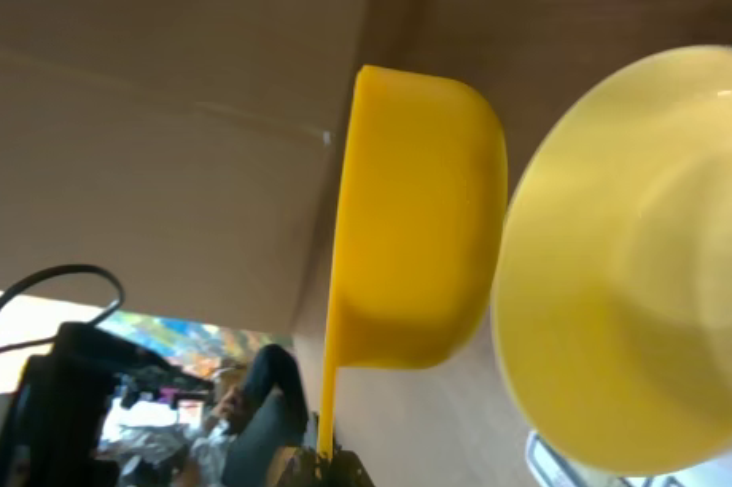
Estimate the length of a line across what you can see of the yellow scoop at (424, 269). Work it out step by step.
Actual size ≈ 3.2 cm
Endpoints: (333, 258), (493, 278)
Size in pixels = √((493 - 333)² + (278 - 258)²) = 161 px
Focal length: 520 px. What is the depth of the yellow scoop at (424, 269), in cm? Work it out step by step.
Depth = focal length × actual size / size in pixels = 520 × 3.2 / 161 = 10.3 cm
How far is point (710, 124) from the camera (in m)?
0.159
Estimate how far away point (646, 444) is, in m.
0.150
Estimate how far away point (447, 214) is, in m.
0.099
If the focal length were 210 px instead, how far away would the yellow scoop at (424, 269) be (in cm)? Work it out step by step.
Depth = focal length × actual size / size in pixels = 210 × 3.2 / 161 = 4.2 cm
